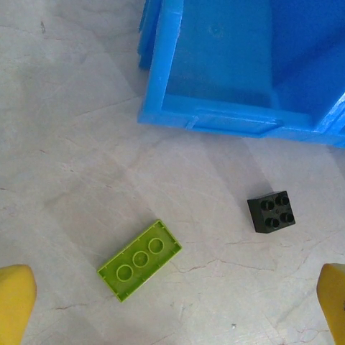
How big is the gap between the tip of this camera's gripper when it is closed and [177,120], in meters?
0.146

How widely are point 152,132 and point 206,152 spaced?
0.053m

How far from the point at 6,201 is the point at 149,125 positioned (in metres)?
0.130

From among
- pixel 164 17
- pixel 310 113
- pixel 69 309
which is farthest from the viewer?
pixel 310 113

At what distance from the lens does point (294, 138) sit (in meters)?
0.251

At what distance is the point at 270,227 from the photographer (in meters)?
0.248

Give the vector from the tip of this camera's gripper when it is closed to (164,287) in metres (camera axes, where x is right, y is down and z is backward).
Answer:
(-0.007, 0.062, -0.144)

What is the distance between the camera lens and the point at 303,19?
0.260 m

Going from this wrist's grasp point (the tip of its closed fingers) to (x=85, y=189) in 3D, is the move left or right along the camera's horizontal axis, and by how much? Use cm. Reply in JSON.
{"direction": "left", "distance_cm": 7.3}

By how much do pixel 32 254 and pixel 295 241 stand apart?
237mm

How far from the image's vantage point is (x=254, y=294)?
0.845 ft

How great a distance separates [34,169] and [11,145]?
0.086ft

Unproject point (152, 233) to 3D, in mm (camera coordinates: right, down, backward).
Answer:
(-17, 50, -232)

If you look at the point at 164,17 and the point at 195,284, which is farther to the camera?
the point at 195,284

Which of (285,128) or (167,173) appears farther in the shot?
(167,173)

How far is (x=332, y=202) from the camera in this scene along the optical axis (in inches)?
11.58

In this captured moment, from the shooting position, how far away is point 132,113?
9.86 inches

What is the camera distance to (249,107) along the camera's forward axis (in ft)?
0.720

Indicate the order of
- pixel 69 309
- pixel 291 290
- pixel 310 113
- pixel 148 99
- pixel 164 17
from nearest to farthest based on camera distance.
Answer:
pixel 164 17 < pixel 148 99 < pixel 69 309 < pixel 310 113 < pixel 291 290

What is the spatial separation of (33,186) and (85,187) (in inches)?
1.57

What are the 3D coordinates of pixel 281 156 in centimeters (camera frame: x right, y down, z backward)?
(11.0, -1.6, -28.5)

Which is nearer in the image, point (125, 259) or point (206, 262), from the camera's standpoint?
point (125, 259)

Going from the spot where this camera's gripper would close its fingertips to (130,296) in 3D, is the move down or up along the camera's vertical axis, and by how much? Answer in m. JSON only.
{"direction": "down", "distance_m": 0.066}

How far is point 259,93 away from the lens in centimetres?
28.4

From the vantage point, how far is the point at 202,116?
8.31 inches

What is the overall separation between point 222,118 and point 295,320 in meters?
0.203

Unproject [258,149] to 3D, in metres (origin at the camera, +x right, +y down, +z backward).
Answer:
(0.085, -0.022, -0.279)
